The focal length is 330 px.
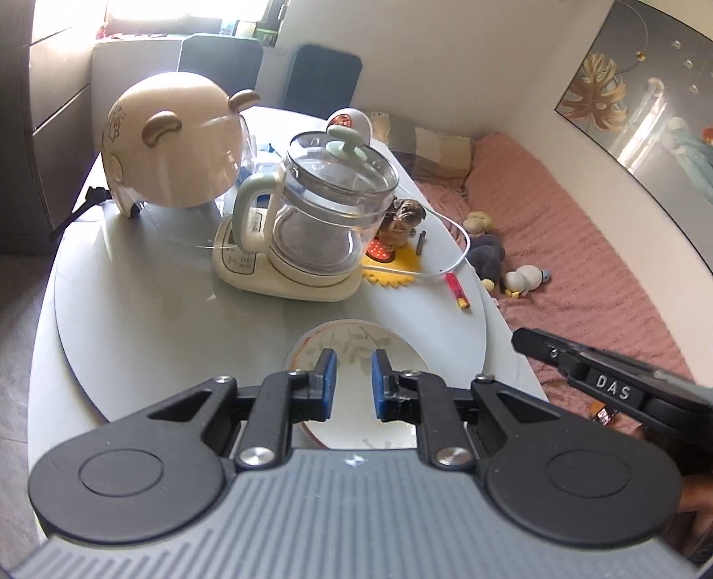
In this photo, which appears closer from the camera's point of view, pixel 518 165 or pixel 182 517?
pixel 182 517

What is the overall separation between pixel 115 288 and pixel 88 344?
9.5 cm

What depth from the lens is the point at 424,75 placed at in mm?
1548

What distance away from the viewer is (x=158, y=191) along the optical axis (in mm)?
400

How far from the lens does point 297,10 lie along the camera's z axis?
1136 millimetres

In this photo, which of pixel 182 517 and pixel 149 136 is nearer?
pixel 182 517

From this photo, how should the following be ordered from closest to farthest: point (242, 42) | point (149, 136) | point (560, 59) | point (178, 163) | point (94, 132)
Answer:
point (149, 136) < point (178, 163) < point (242, 42) < point (94, 132) < point (560, 59)

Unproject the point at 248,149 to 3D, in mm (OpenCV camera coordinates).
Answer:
(-168, -209, 479)

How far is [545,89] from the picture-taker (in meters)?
1.624

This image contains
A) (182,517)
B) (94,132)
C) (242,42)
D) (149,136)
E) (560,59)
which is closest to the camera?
(182,517)

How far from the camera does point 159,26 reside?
100.4 centimetres

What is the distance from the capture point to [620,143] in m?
1.246

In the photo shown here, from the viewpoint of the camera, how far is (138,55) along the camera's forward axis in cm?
98.2

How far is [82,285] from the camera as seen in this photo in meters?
0.366

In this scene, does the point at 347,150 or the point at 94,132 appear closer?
the point at 347,150

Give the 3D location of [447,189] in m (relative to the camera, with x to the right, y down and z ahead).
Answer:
(0.530, -0.543, 1.855)

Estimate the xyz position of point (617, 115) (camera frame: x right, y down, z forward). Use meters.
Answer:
(1.403, -0.903, 1.222)

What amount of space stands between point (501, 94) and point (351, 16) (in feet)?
3.484

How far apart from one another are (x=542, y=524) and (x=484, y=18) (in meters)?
2.067

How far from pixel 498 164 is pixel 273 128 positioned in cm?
145.8

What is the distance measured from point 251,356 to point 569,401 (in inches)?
49.14

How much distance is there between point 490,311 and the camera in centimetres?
67.8

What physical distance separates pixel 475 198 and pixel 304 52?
123.4 centimetres
